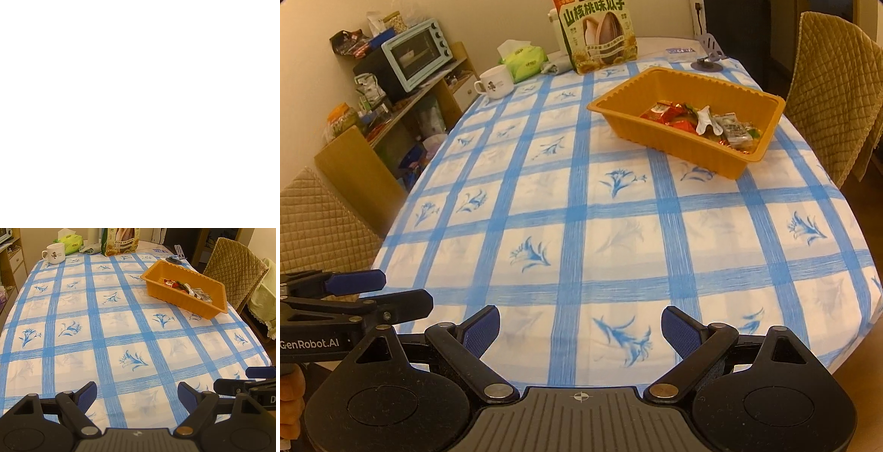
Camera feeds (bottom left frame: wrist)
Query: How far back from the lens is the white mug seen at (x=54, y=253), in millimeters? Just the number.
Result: 556
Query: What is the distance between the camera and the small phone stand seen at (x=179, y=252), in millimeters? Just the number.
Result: 710
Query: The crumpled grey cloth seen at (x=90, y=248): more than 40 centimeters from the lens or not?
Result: yes
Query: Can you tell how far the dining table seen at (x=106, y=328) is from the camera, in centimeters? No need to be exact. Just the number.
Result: 39
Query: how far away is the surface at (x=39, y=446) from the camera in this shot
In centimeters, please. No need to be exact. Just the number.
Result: 4
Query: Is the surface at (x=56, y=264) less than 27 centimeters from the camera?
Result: no
